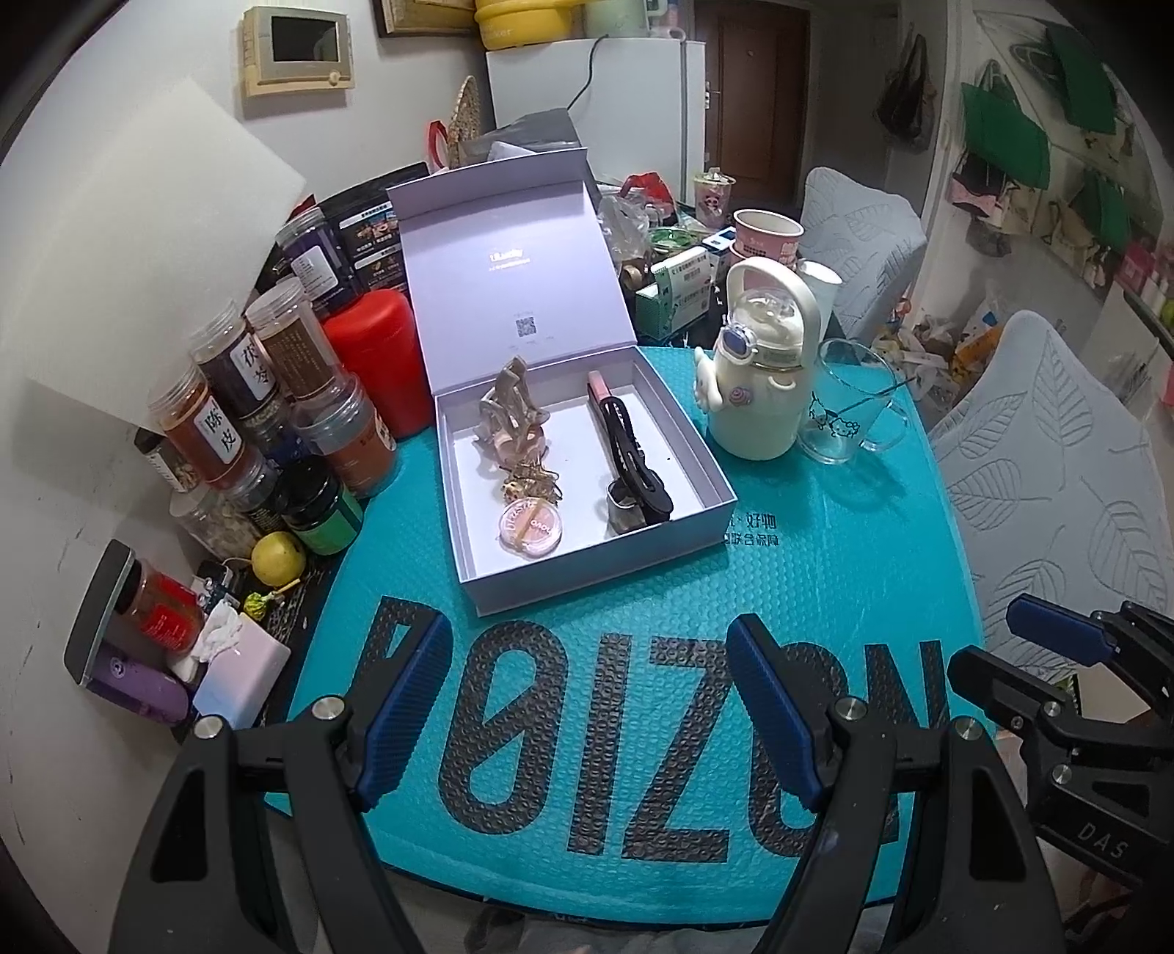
Of the two, the loop handle located at [810, 312] and the round pink compact located at [530, 523], the farther is the round pink compact.
The breadth of the round pink compact located at [530, 523] is about 57 mm.
The z-distance from the camera to the black hair clip located at [632, 463] is 359 mm.
